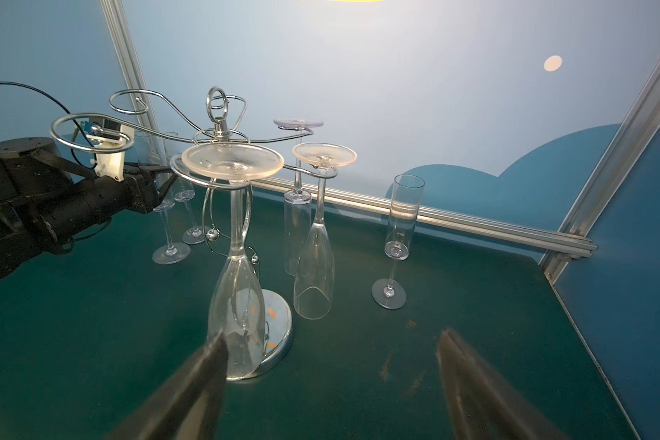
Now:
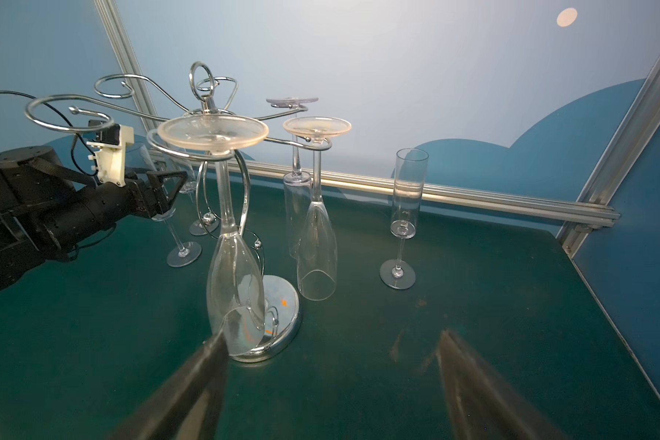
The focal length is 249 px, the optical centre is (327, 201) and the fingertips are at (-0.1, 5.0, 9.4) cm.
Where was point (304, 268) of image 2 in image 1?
[301, 286]
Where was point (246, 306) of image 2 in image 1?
[245, 328]
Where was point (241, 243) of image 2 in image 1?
[249, 263]
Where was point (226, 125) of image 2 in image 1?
[243, 153]
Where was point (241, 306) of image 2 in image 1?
[241, 328]
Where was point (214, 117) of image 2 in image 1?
[232, 144]
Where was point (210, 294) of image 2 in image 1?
[212, 316]
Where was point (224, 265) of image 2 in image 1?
[228, 287]
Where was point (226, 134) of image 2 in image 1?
[243, 163]
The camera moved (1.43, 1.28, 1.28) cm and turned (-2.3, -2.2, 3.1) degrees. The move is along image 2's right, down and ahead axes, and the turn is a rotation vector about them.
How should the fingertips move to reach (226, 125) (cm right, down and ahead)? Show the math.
Match in image 1: (243, 153)
Lens distortion: small
Corrected for the turn = (243, 153) rotated by (2.3, 2.2, -3.1) degrees = (250, 148)
Shift in x = 250 − 226 = 24 px
Pixels from centre = 250 − 327 = -77 px
Depth = (focal length × move right − pixels from centre × move ahead) / shift = (249 × 1.43 − (-77) × 1.28) / 24 = (356.07 − (-98.56)) / 24 = 454.63 / 24 = 18.9 cm
Right of the camera ≈ -7.8 cm
Down from the camera ≈ -5.4 cm
Offset = (right, down, depth) − fingertips = (-7.8, -5.4, 18.9) − (-0.1, 5.0, 9.4) = (-7.7, -10.4, 9.5) cm
Between the fingers? no
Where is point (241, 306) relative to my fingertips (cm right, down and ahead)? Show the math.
Match in image 1: (241, 328)
Lens distortion: small
Corrected for the turn = (241, 328) rotated by (2.3, 2.2, -3.1) degrees = (260, 318)
Shift in x = 260 − 241 = 19 px
Pixels from centre = 260 − 327 = -67 px
Depth = (focal length × move right − pixels from centre × move ahead) / shift = (249 × 1.43 − (-67) × 1.28) / 19 = (356.07 − (-85.76)) / 19 = 441.83 / 19 = 23.3 cm
Right of the camera ≈ -8.1 cm
Down from the camera ≈ 9.2 cm
Offset = (right, down, depth) − fingertips = (-8.1, 9.2, 23.3) − (-0.1, 5.0, 9.4) = (-8.0, 4.2, 13.9) cm
Between the fingers? no
